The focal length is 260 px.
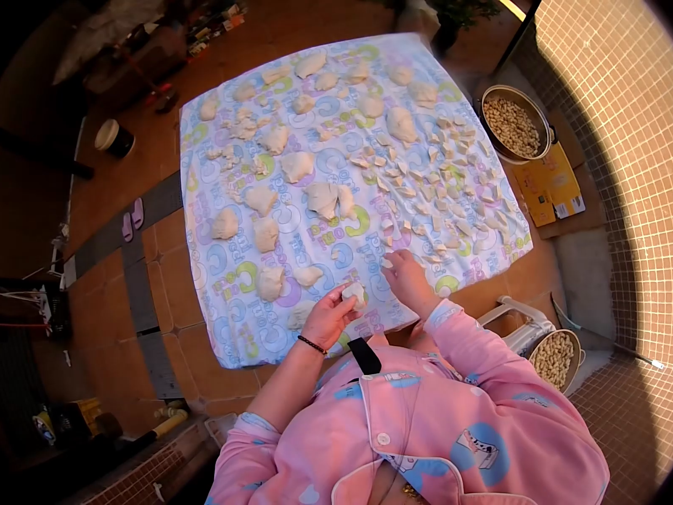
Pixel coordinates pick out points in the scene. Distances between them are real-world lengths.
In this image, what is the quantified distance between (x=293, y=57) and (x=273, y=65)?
7.0cm

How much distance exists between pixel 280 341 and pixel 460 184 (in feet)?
1.967

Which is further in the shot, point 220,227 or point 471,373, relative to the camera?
point 220,227

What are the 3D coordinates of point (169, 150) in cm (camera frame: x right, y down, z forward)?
(-137.7, -84.6, 169.4)

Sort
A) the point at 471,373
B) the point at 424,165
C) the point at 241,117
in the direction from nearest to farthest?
the point at 471,373, the point at 424,165, the point at 241,117

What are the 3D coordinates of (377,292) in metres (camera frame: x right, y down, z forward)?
(0.095, 0.091, 0.585)

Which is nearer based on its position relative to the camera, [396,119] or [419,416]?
[419,416]

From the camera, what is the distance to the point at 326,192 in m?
0.605

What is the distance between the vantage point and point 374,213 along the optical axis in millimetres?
600

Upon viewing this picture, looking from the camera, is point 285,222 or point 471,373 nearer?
point 471,373

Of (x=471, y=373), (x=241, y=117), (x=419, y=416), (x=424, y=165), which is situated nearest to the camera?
(x=419, y=416)

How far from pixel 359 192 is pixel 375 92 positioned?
326 millimetres

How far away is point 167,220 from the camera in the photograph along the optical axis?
1.496 m

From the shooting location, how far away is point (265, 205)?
62.3cm

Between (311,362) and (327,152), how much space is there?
1.612 ft

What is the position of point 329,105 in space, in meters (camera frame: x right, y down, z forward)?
(-0.021, -0.410, 0.644)

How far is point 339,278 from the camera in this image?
59.8cm

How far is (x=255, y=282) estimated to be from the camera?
616 mm

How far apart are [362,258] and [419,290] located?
18.4cm

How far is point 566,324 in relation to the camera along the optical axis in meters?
1.007

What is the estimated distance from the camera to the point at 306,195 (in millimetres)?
627

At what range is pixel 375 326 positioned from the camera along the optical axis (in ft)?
1.875

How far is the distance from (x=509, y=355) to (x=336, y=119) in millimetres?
663
